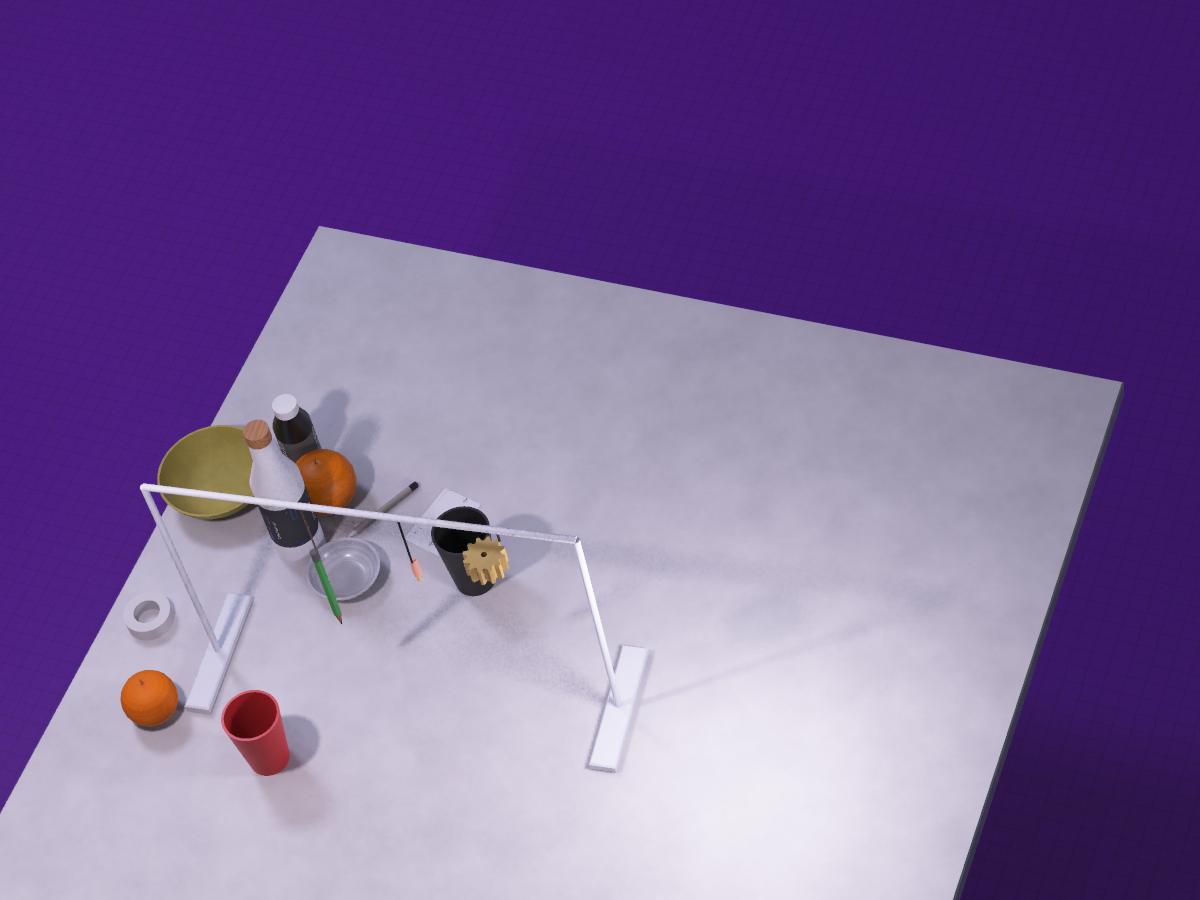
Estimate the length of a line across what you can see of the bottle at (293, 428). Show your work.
True span ≈ 8.0 cm
Edge pixels: (280, 395), (303, 454)
Span in the image = √((303 - 280)² + (454 - 395)²) = 63 px
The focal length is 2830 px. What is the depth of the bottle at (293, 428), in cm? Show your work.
Depth = focal length × true span / span in the image = 2830 × 8.0 / 63 = 359.4 cm
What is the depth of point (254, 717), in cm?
319.8
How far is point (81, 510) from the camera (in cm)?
445.4
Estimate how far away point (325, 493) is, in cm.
336.6
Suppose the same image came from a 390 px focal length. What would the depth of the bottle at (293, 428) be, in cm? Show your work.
Depth = focal length × true span / span in the image = 390 × 8.0 / 63 = 49.5 cm
